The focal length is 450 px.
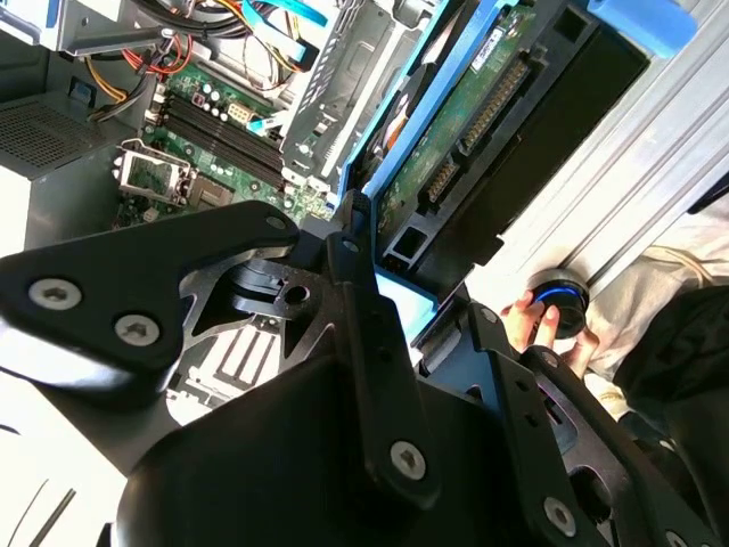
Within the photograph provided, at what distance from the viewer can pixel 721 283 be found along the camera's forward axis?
68.4 cm

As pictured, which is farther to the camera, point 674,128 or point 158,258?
point 674,128

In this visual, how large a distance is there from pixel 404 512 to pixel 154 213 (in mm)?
511

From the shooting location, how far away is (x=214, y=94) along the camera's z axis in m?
0.423

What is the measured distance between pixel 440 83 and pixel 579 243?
0.413 meters

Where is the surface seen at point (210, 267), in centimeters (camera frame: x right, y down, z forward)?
(-3.1, -0.1, 9.0)

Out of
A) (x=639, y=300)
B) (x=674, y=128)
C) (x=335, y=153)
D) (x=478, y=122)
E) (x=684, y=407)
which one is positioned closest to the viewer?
(x=478, y=122)

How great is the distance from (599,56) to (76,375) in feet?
0.362

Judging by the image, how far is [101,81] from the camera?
0.387m

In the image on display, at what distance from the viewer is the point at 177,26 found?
1.164 feet

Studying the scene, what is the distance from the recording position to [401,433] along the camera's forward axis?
2.68 inches

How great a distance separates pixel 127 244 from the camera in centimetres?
8.1

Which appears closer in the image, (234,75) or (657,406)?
(234,75)

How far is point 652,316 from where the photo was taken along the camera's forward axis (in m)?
0.720

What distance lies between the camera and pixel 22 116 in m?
0.392

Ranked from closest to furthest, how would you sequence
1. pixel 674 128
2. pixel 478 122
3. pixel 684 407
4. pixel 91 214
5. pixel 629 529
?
pixel 629 529
pixel 478 122
pixel 674 128
pixel 91 214
pixel 684 407

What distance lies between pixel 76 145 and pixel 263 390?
426mm

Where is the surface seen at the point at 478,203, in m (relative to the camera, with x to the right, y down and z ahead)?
(0.030, -0.018, 0.118)

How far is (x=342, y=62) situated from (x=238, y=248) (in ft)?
1.207

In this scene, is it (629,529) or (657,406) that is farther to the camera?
(657,406)

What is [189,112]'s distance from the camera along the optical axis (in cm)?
43.6

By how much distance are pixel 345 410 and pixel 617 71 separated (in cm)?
8.6

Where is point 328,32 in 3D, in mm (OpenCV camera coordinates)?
(-21, -145, 272)
